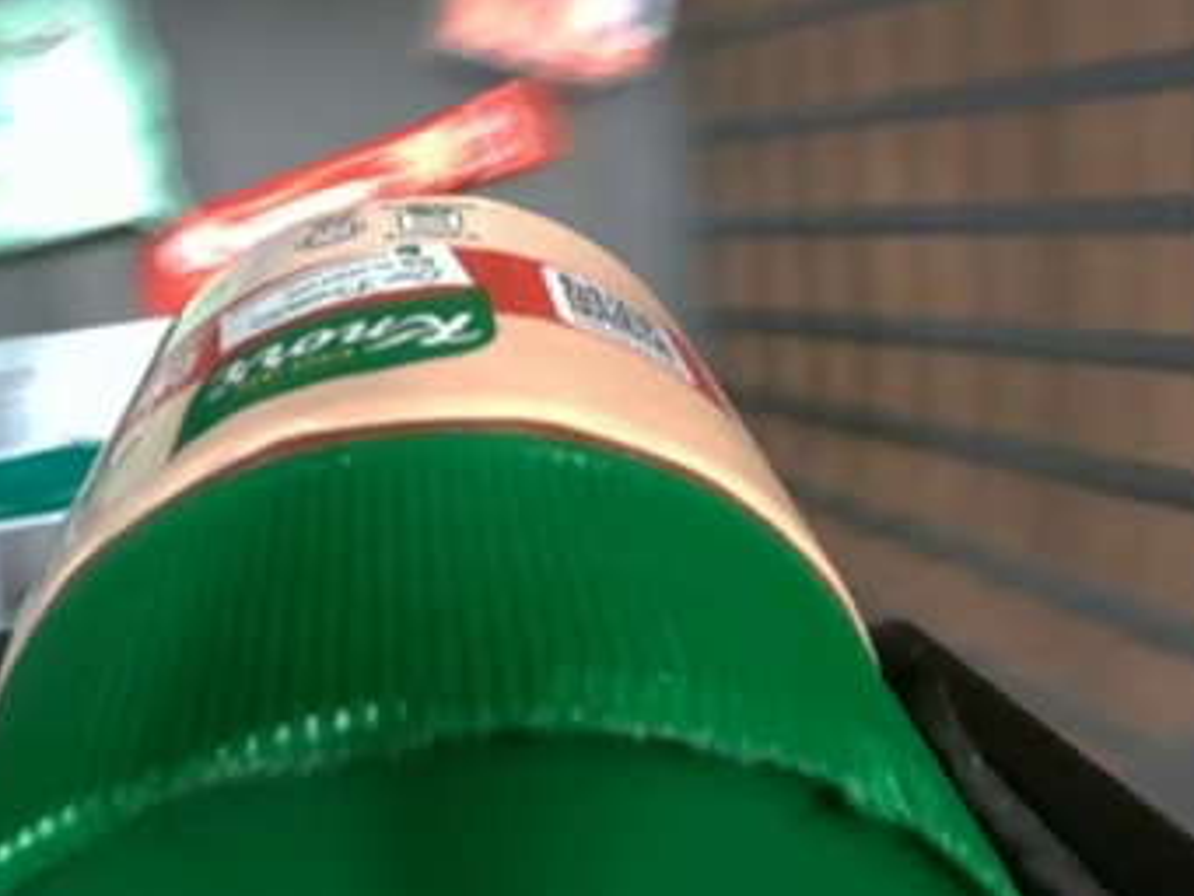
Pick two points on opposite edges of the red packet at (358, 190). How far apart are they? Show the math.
True span ≈ 15.6 cm
Edge pixels: (140, 278), (559, 110)
Apparent span = sqrt((559 - 140)^2 + (278 - 110)^2) = 451 px
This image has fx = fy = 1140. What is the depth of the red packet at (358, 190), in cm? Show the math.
Depth = focal length * true span / apparent span = 1140 * 15.6 / 451 = 39.4 cm
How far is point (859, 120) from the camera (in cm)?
35.2
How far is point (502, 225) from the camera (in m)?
0.124
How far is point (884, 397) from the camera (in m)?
0.355
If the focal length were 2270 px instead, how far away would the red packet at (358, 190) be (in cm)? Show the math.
Depth = focal length * true span / apparent span = 2270 * 15.6 / 451 = 78.5 cm
